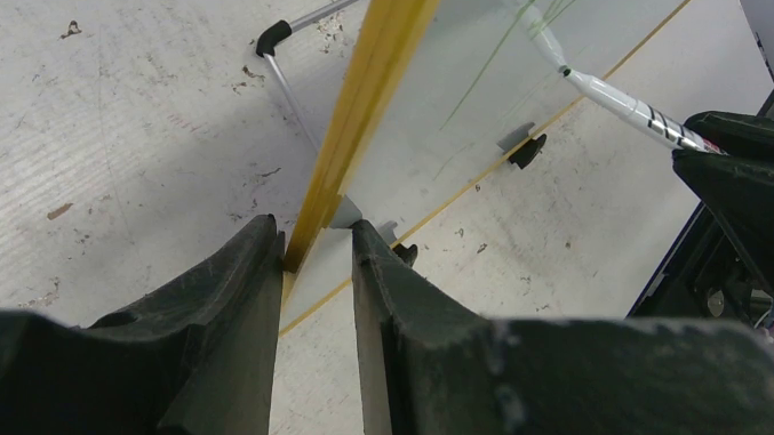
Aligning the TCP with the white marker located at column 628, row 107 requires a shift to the right.
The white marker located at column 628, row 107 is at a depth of 0.190 m.
